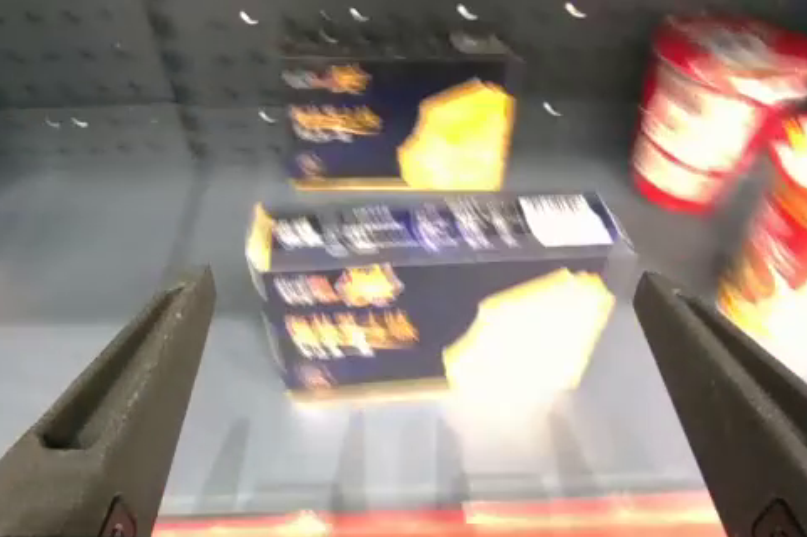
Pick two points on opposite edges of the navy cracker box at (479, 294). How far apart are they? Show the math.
Real span ≈ 15.7 cm
Edge pixels: (262, 302), (613, 290)
Apparent span = √((613 − 262)² + (302 − 290)²) = 351 px
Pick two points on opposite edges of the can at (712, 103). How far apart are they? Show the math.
Real span ≈ 9.6 cm
Edge pixels: (654, 47), (758, 147)
Apparent span = √((758 − 654)² + (147 − 47)²) = 144 px
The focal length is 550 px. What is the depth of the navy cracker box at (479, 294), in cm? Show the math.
Depth = focal length × real span / apparent span = 550 × 15.7 / 351 = 24.6 cm
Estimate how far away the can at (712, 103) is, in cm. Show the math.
Depth = focal length × real span / apparent span = 550 × 9.6 / 144 = 36.7 cm
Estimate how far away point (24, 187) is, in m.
0.434
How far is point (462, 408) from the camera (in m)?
0.299
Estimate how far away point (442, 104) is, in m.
0.367
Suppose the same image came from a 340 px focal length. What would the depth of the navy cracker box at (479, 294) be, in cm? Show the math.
Depth = focal length × real span / apparent span = 340 × 15.7 / 351 = 15.2 cm
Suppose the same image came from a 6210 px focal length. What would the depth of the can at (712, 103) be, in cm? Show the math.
Depth = focal length × real span / apparent span = 6210 × 9.6 / 144 = 414.0 cm
